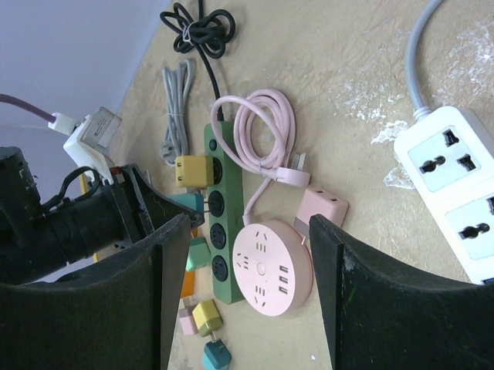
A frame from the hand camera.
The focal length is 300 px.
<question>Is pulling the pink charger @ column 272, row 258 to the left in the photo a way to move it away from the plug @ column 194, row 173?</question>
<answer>no</answer>
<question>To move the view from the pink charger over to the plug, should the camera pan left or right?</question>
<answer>left</answer>
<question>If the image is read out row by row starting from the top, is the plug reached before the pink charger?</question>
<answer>yes</answer>
